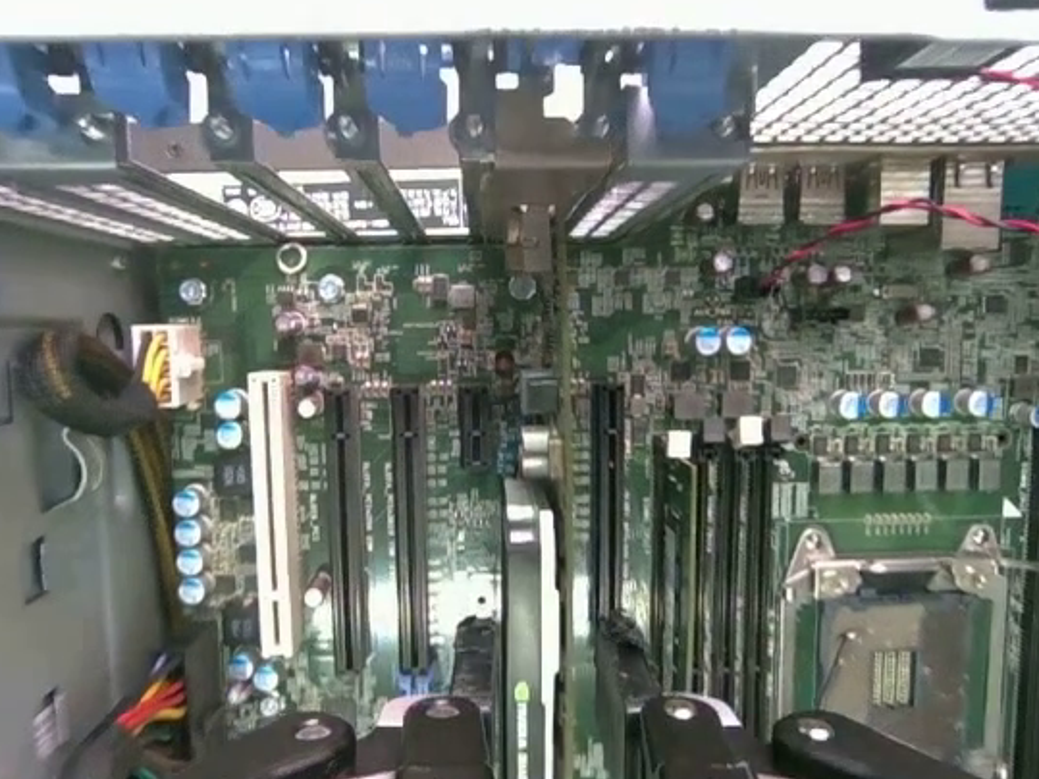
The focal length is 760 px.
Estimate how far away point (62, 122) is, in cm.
11.8
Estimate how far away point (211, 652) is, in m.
0.231
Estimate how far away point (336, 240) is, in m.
0.227
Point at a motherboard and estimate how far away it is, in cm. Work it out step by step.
Position in the image: (783, 454)
Endpoints: (181, 571), (1036, 486)
Size in pixels = √((1036 − 181)² + (571 − 486)²) = 859 px
Actual size ≈ 27.1 cm
Depth = focal length × actual size ÷ size in pixels = 760 × 27.1 ÷ 859 = 24.0 cm
